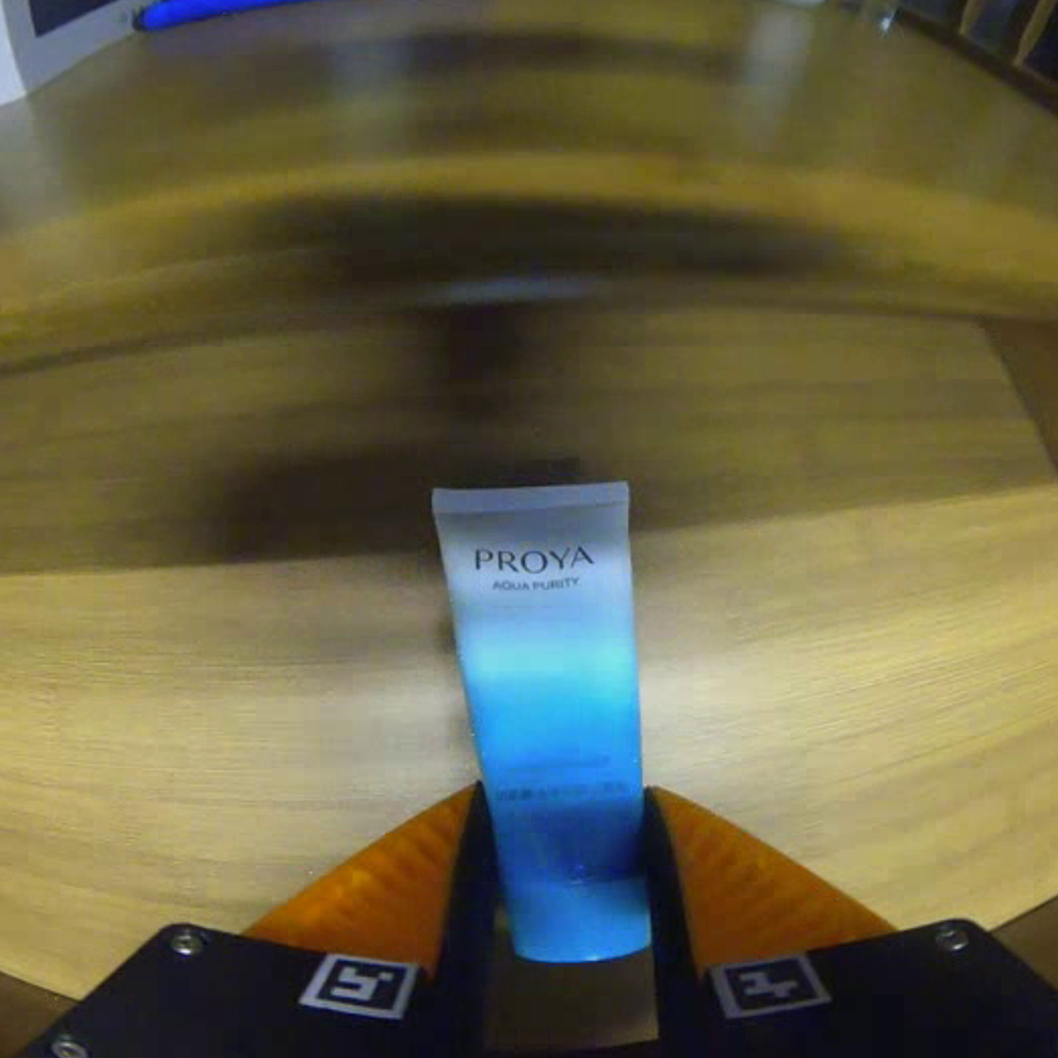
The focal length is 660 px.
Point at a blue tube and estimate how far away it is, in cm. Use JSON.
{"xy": [534, 540], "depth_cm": 11.6}
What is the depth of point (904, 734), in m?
0.172
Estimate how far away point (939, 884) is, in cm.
15.2
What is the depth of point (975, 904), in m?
0.149
